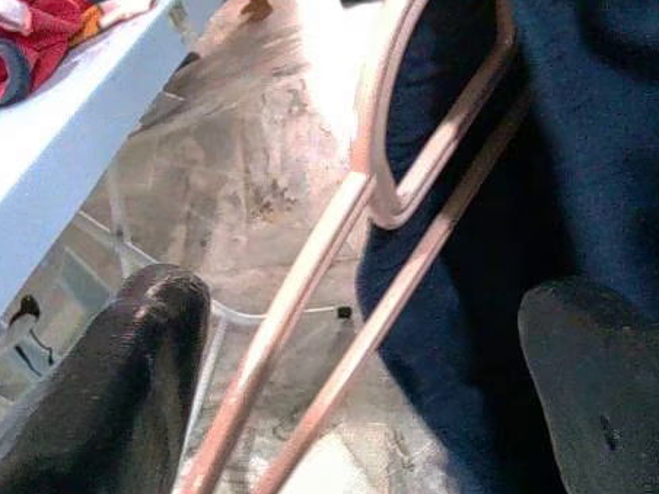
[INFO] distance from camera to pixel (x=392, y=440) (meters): 0.932
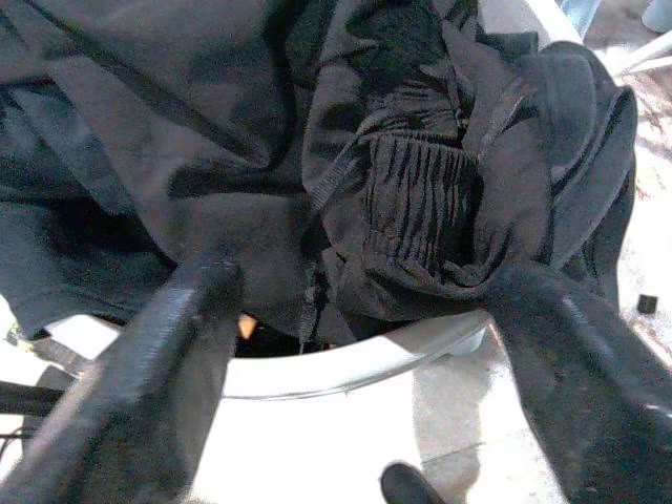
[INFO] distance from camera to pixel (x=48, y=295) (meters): 0.180
